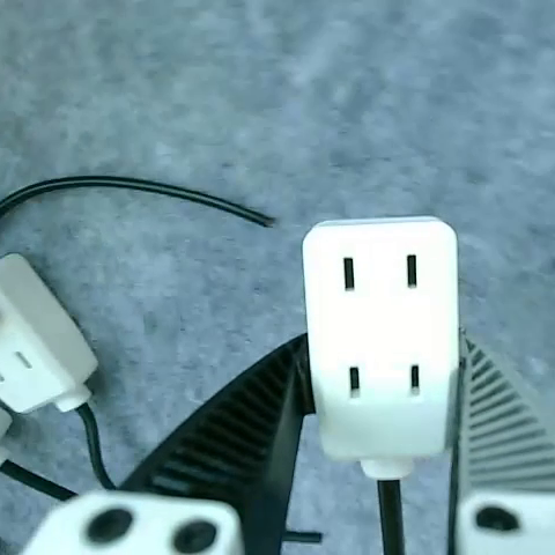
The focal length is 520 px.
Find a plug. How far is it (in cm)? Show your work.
Position in the image: (380, 276)
Edge pixels: (310, 352), (457, 345)
Size in pixels = sqrt((457 - 310)^2 + (352 - 345)^2) = 147 px
True size: about 3.2 cm
Distance from the camera = focal length * true size / size in pixels = 520 * 3.2 / 147 = 11.3 cm
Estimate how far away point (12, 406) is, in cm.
17.7
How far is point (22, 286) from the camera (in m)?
0.168
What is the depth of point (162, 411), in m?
0.200
